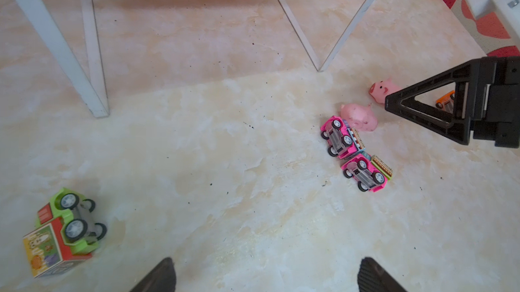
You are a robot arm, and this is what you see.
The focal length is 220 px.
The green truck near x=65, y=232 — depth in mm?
The camera's distance to the green truck near x=65, y=232 comes out to 157 millimeters.
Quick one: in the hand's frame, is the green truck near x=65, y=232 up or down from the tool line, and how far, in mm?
The TCP, moving up or down in the tool frame to center on the green truck near x=65, y=232, needs to go 37 millimeters down.
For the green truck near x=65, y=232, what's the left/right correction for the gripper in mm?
In the left-right direction, the green truck near x=65, y=232 is displaced from the claw by 144 millimeters left.
